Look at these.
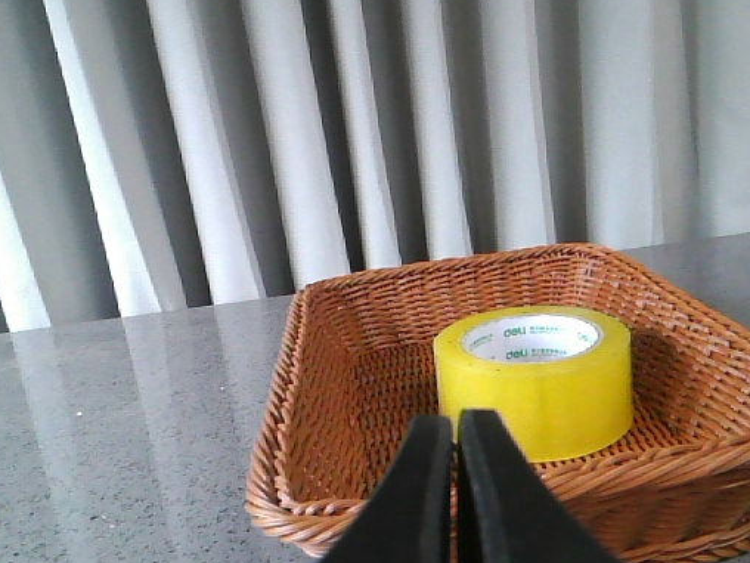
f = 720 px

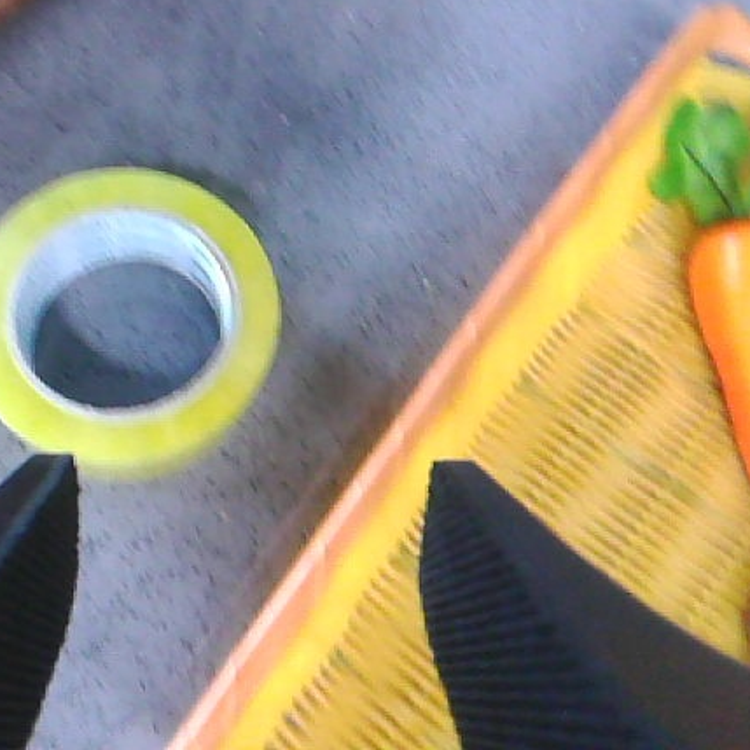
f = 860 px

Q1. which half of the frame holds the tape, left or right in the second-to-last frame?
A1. right

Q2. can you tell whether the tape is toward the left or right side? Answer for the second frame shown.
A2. left

